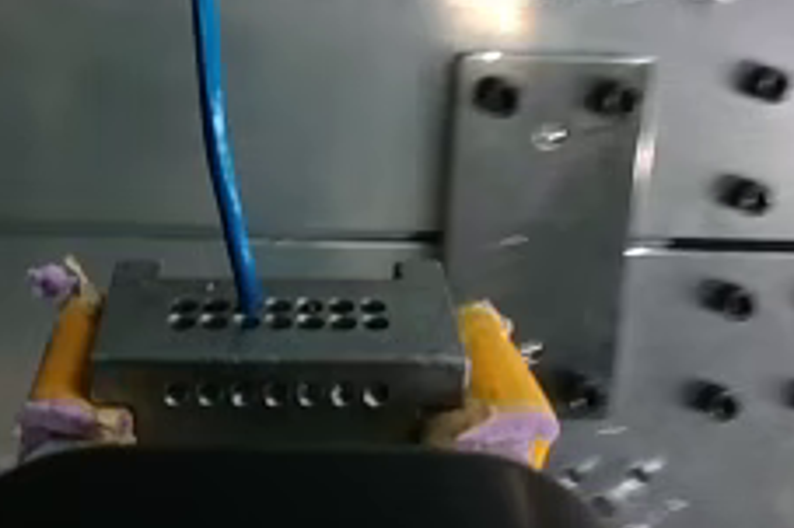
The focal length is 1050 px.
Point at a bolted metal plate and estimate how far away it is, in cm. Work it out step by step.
Position in the image: (547, 162)
Edges: (539, 370), (554, 56)
Span in pixels = √((554 − 539)² + (370 − 56)²) = 314 px
Physical span ≈ 8.4 cm
Distance = focal length × physical span ÷ span in pixels = 1050 × 8.4 ÷ 314 = 28.1 cm
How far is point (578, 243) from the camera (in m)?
0.275
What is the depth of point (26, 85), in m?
0.253
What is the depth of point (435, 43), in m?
0.261
